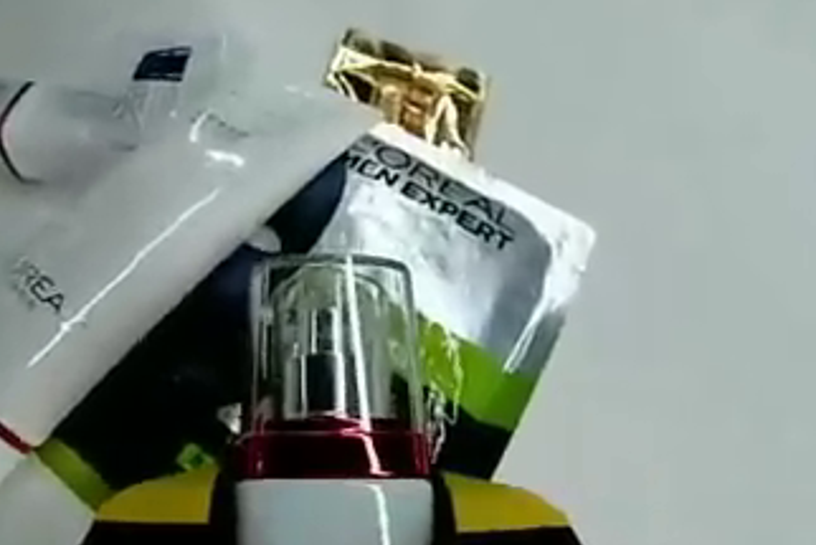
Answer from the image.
**After exchanging the positions of the small gold foil packet seen at (409, 87) and the long white tube, would the camera see the long white tube as the nearer of the two?**
No

**Starting your eye at the long white tube in the image and moving it to the flat sachet seen at (459, 257), does your gaze move right or left?**
Right

**Is the long white tube the wrong answer to 'which is more to the right in this image, the long white tube or the small gold foil packet seen at (409, 87)?'**
Yes

